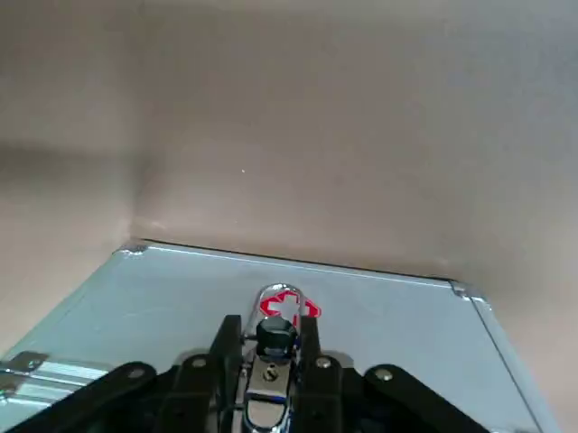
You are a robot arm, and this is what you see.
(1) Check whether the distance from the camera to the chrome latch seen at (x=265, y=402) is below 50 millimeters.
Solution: no
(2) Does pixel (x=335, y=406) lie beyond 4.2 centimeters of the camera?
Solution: yes
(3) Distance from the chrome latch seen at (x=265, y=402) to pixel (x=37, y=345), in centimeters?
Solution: ~10.9 centimeters
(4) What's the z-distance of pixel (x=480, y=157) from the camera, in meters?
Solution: ~0.201 meters
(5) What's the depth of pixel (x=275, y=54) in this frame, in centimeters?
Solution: ~19.0 centimeters
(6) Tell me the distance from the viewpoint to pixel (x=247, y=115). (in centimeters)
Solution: ~20.6 centimeters
